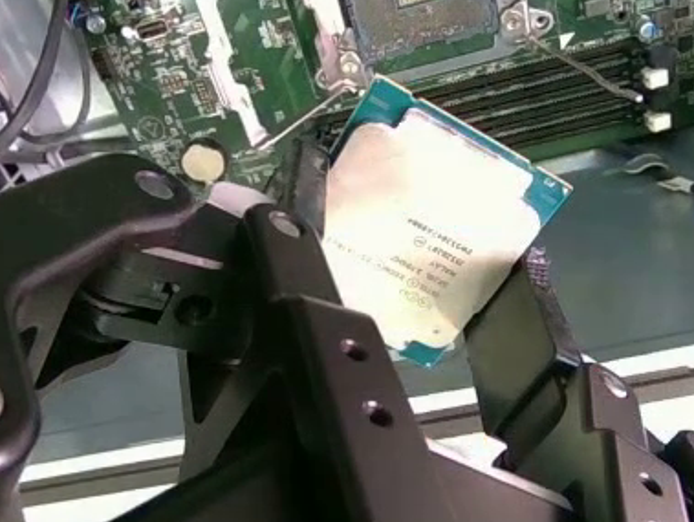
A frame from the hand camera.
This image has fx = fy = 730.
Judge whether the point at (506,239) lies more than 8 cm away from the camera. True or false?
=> True
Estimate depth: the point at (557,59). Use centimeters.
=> Looks like 30.9 cm.
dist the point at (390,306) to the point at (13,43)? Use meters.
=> Looks like 0.262 m.
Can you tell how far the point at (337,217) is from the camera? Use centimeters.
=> Roughly 14.4 cm.
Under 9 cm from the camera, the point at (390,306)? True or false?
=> False
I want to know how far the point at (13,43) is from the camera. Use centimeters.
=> 33.0 cm.
